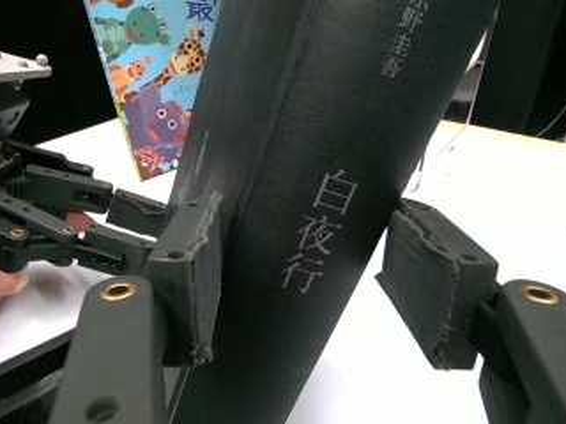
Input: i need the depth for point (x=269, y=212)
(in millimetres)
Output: 89 mm
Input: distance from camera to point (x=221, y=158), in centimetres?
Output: 11.6 cm
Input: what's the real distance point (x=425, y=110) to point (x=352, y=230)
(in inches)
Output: 1.2 in
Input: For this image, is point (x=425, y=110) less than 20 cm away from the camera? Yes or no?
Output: Yes
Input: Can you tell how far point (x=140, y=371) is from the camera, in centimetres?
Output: 5.0 cm
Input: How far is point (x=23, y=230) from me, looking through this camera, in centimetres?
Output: 17.7 cm
